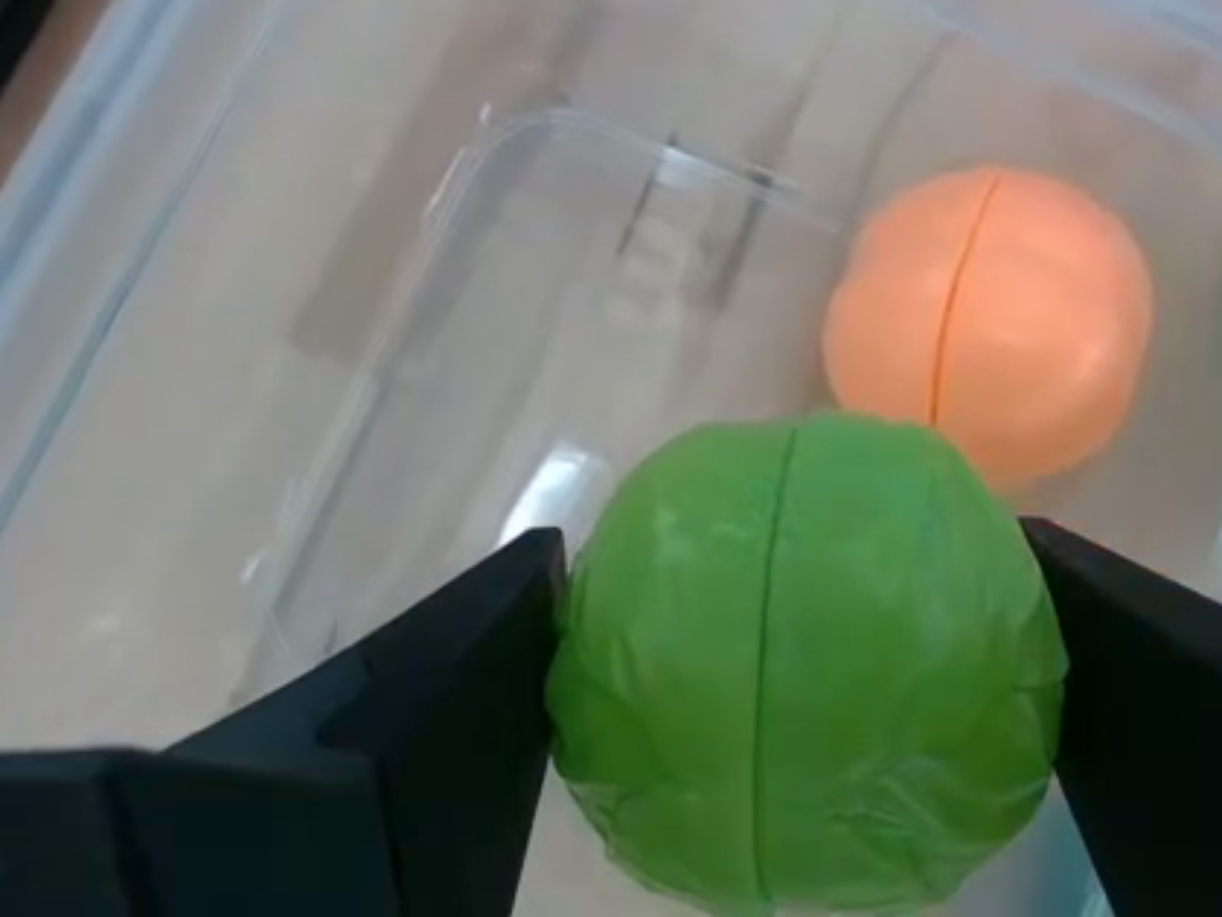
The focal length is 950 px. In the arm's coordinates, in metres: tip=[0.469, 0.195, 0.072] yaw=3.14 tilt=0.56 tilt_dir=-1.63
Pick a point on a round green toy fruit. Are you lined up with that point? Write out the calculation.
Round green toy fruit: pixel (804, 656)
Going straight down, the gripper lands at: (782, 567)
Error right in the picture ≈ -0.002 m
Error up in the picture ≈ -0.009 m
Picture right, in the arm's axes = (cos(yaw), sin(yaw)) = (cos(3.14), sin(3.14)) = (-1.000, 0.002)
Picture up, in the arm's axes = (-sin(yaw), cos(yaw)) = (-0.002, -1.000)
Move = error right × picture right + error up × picture up = -0.002 × (-1.000, 0.002) + (-0.009) × (-0.002, -1.000) = (0.002, 0.009) m
Target = tip + move = (0.469, 0.195) + (0.002, 0.009) = (0.471, 0.204) m
Distance to move = √(0.002² + 0.009²) = 0.009 m
Lined up (within 0.02 m)? 0.009 < 0.02, so yes
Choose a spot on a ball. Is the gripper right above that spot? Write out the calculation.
Ball: pixel (627, 656)
Going straight down, the gripper lands at: (782, 567)
Error right in the picture ≈ -0.017 m
Error up in the picture ≈ -0.009 m
Picture right, in the arm's axes = (cos(yaw), sin(yaw)) = (cos(3.14), sin(3.14)) = (-1.000, 0.002)
Picture up, in the arm's axes = (-sin(yaw), cos(yaw)) = (-0.002, -1.000)
Move = error right × picture right + error up × picture up = -0.017 × (-1.000, 0.002) + (-0.009) × (-0.002, -1.000) = (0.017, 0.009) m
Target = tip + move = (0.469, 0.195) + (0.017, 0.009) = (0.486, 0.204) m
Distance to move = √(0.017² + 0.009²) = 0.019 m
Lined up (within 0.02 m)? 0.019 < 0.02, so yes
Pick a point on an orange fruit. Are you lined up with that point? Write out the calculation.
Orange fruit: pixel (987, 321)
Going straight down, the gripper lands at: (782, 567)
Error right in the picture ≈ 0.032 m
Error up in the picture ≈ 0.035 m
Picture right, in the arm's axes = (cos(yaw), sin(yaw)) = (cos(3.14), sin(3.14)) = (-1.000, 0.002)
Picture up, in the arm's axes = (-sin(yaw), cos(yaw)) = (-0.002, -1.000)
Move = error right × picture right + error up × picture up = 0.032 × (-1.000, 0.002) + 0.035 × (-0.002, -1.000) = (-0.032, -0.035) m
Target = tip + move = (0.469, 0.195) + (-0.032, -0.035) = (0.437, 0.160) m
Distance to move = √((-0.032)² + (-0.035)²) = 0.047 m
Lined up (within 0.02 m)? 0.047 ≥ 0.02, so no
